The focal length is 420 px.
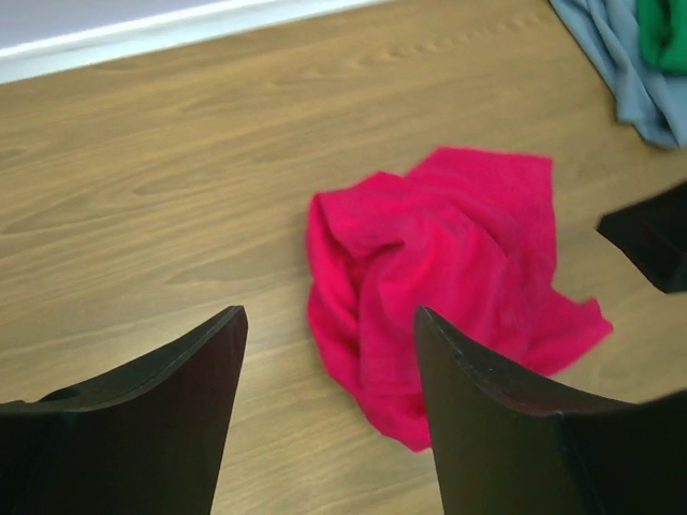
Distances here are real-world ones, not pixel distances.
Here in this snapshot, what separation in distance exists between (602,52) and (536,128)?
0.12m

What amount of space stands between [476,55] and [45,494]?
0.51 meters

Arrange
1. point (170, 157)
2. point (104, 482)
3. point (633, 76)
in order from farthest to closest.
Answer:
point (633, 76)
point (170, 157)
point (104, 482)

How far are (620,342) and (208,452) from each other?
44.3cm

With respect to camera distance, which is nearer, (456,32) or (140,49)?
(140,49)

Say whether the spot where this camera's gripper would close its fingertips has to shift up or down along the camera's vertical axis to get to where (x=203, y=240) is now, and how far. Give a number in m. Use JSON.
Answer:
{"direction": "up", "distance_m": 0.039}

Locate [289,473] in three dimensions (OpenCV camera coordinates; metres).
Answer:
(-0.051, 0.188, 0.373)

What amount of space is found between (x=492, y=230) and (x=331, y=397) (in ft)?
0.71

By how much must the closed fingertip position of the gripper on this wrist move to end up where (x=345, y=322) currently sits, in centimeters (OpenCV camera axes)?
(0.5, 3.1, 20.4)

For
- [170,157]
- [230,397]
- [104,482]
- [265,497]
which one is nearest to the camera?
[104,482]

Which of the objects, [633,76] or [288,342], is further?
[633,76]

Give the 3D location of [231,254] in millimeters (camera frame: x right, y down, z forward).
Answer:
(-109, -7, 399)

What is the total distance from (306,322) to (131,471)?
324mm

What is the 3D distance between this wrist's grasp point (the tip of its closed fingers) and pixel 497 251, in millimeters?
227

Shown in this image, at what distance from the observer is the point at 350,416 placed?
385 millimetres

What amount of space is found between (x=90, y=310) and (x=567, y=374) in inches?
17.94

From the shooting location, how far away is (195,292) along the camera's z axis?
0.39 meters

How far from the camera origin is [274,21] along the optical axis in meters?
0.44

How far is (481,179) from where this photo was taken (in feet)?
1.41

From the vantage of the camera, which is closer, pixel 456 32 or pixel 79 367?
pixel 79 367

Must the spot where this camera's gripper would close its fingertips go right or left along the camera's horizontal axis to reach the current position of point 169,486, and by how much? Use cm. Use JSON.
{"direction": "left", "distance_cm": 3.0}

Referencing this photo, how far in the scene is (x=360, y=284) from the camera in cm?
36.2

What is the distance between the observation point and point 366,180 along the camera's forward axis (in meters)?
0.41

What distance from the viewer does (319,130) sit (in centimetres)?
42.7

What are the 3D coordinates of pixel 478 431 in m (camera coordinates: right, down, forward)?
(0.025, 0.032, 0.078)

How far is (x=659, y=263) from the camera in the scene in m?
0.25

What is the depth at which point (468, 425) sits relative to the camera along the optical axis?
8.5cm
